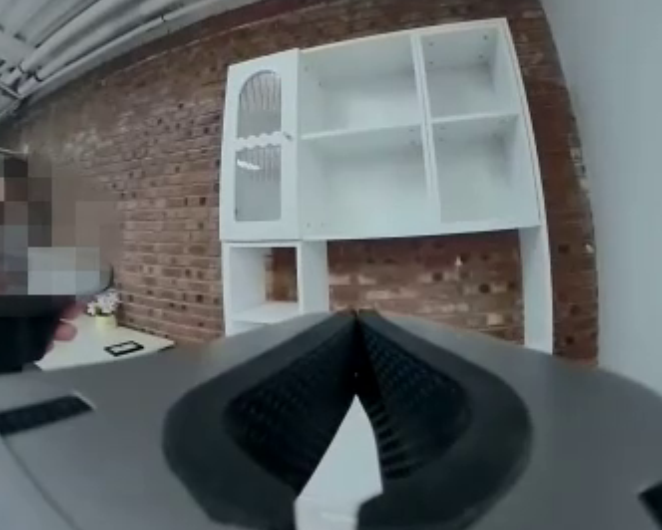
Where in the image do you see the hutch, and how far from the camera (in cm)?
(391, 162), 100.4 centimetres
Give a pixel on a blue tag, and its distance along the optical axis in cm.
There isn't a blue tag in this view.
